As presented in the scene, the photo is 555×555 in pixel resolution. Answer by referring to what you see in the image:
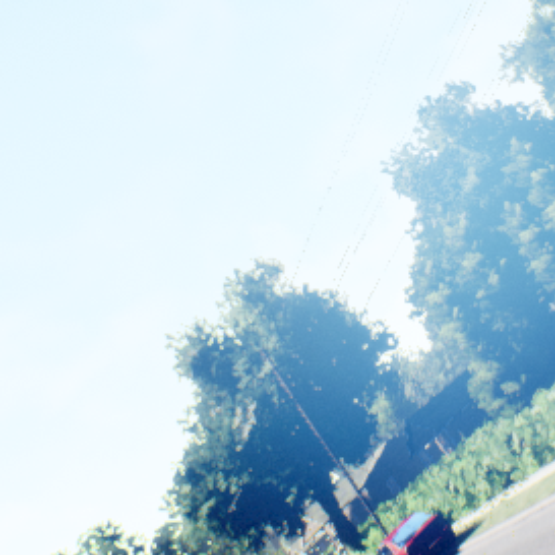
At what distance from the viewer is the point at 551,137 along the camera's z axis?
6452 centimetres

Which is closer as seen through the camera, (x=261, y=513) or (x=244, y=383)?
(x=244, y=383)

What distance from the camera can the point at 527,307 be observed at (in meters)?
42.6

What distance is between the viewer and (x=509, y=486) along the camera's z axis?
24.1m

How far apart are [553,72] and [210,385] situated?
38522mm

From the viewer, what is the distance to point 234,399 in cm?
5887

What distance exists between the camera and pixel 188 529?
56869mm

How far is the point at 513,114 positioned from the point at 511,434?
46.1m

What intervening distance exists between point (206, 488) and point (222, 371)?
28.6ft

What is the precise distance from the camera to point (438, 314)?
42.2m

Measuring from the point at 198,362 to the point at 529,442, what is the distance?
39263 mm

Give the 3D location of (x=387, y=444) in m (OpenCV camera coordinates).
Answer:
(12.57, 17.59, 75.34)

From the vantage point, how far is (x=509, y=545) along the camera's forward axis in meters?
16.3

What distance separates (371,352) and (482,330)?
26.0m

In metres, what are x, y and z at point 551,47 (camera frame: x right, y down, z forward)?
(24.25, -20.12, 52.00)

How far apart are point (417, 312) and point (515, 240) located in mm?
25556

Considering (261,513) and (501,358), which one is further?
(261,513)

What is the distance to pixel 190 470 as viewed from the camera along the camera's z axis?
5868 cm

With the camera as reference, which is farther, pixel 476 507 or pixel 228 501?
pixel 228 501

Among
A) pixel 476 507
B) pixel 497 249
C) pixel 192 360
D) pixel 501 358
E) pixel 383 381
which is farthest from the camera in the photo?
pixel 383 381

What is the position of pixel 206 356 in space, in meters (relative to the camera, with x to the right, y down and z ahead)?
(-5.36, 6.01, 58.91)

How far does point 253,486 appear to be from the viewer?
188 feet

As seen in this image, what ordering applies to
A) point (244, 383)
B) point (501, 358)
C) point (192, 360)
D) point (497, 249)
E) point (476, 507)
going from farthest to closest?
1. point (192, 360)
2. point (244, 383)
3. point (497, 249)
4. point (501, 358)
5. point (476, 507)
